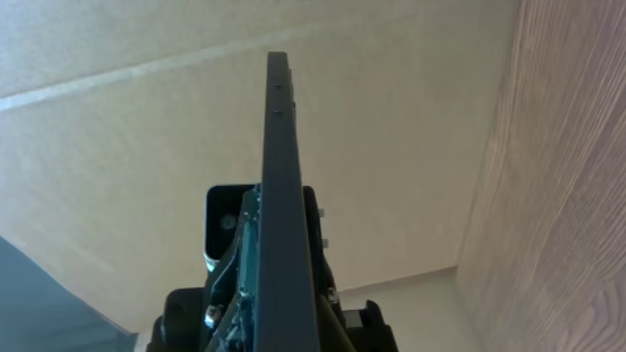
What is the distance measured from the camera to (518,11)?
0.480m

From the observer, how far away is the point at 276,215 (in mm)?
87

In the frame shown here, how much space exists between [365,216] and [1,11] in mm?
580

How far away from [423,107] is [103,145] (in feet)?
1.393

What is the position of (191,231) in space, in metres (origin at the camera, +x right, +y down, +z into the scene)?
(-0.204, 0.093, 0.717)

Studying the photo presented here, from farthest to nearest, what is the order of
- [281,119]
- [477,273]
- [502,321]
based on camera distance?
[477,273] > [502,321] > [281,119]

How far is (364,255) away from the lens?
0.856 m

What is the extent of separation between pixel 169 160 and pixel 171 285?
1.202 ft

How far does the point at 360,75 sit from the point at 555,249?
328 mm

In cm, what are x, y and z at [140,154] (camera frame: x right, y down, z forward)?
(-23.2, -2.8, 56.6)

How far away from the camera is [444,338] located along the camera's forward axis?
0.958m

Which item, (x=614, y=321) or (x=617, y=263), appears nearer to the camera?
(x=617, y=263)

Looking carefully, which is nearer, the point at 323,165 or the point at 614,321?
the point at 614,321

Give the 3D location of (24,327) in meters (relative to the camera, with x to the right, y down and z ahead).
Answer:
(-1.381, 0.726, 2.009)

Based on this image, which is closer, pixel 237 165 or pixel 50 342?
pixel 237 165

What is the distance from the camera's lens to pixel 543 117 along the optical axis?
1.615 feet

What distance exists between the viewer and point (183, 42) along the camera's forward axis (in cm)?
44.9

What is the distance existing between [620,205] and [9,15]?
2.013ft

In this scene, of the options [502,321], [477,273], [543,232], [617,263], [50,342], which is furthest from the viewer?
[50,342]

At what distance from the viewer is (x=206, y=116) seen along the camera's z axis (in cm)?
53.2

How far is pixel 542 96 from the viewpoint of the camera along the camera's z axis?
48.4 centimetres

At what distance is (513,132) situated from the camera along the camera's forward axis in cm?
56.9

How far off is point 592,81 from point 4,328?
2.457m
